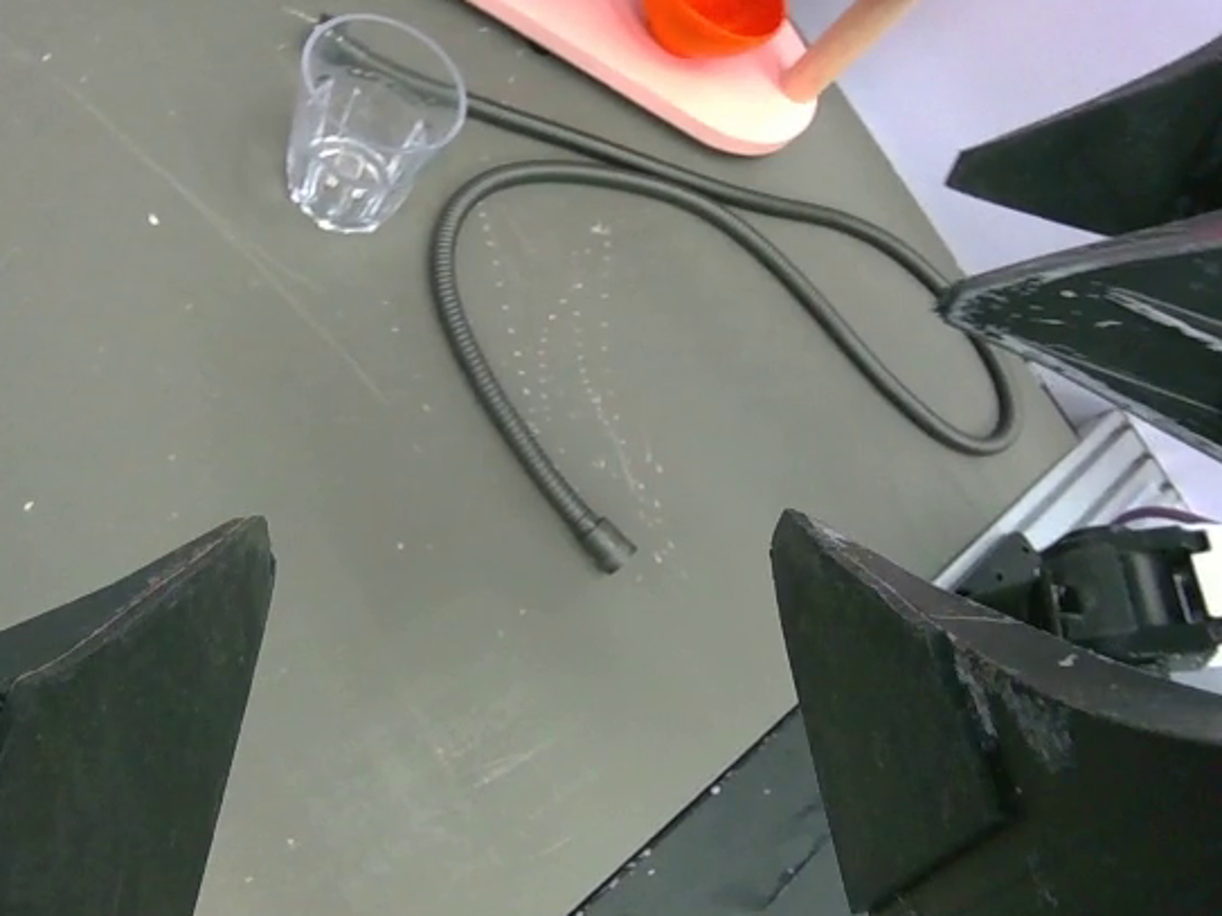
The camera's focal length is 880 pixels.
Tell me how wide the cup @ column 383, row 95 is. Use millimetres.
Around 78mm.
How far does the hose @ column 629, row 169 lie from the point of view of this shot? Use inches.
Around 23.8in.
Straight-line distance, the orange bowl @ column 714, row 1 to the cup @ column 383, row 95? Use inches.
Around 10.9in.
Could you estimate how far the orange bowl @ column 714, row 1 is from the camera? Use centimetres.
Around 61.4cm.
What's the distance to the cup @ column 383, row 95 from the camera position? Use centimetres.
Around 48.0cm.
